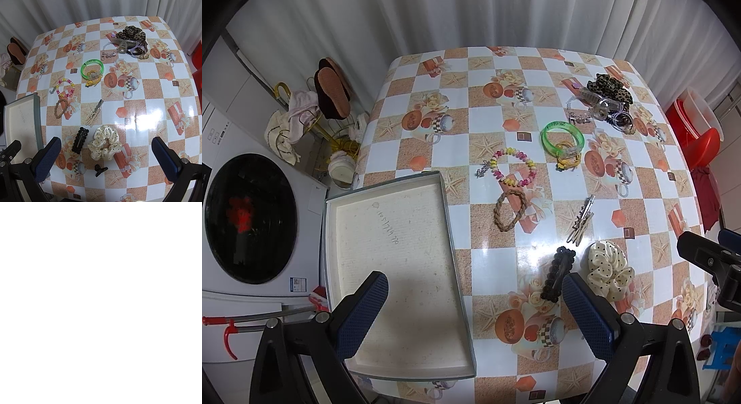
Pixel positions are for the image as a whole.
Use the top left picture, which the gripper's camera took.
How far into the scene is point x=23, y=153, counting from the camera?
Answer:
30.0 centimetres
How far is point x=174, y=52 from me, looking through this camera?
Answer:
32.1 centimetres
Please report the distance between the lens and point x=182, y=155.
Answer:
22.6 centimetres
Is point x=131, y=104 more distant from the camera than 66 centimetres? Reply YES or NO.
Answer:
NO
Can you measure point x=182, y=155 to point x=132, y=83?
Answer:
28.5 centimetres
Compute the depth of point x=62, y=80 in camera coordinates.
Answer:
35.3 centimetres
